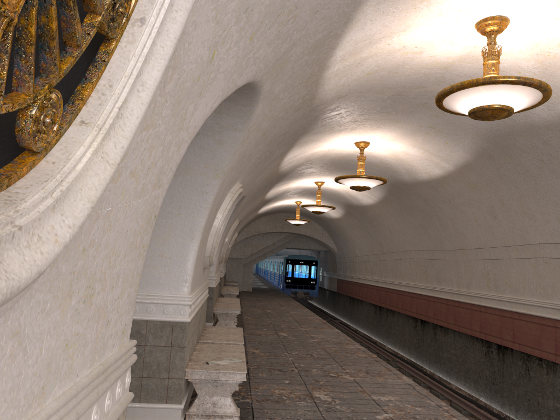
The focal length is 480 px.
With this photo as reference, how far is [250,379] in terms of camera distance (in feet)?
21.7

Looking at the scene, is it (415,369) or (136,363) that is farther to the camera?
(415,369)

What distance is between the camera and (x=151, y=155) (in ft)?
5.62

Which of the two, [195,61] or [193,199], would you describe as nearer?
[195,61]

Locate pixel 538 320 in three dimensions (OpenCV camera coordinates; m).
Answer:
(4.37, 1.86, 8.21)

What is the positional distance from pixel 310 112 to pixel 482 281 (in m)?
6.06

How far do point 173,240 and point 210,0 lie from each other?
3451 millimetres

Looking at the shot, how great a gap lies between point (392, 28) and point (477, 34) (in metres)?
1.06

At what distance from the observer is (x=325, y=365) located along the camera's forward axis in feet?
25.8

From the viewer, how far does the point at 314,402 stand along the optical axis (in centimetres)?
570

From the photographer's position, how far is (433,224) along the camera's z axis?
1172cm

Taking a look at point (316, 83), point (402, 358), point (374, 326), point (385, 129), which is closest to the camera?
point (316, 83)

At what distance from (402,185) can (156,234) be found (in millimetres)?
7956

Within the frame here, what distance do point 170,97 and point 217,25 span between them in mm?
353

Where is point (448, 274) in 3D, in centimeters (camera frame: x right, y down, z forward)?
(406, 156, 1168)

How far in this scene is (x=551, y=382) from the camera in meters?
7.92

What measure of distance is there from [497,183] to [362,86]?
365cm

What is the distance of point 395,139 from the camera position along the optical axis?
29.3ft

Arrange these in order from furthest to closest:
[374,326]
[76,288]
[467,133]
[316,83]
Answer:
[374,326]
[467,133]
[316,83]
[76,288]

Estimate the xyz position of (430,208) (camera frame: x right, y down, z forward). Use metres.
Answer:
(3.52, -0.03, 11.34)

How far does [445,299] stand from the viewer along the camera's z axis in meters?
11.8

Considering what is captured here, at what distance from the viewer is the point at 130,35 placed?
102 centimetres

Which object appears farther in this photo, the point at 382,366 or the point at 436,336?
the point at 436,336
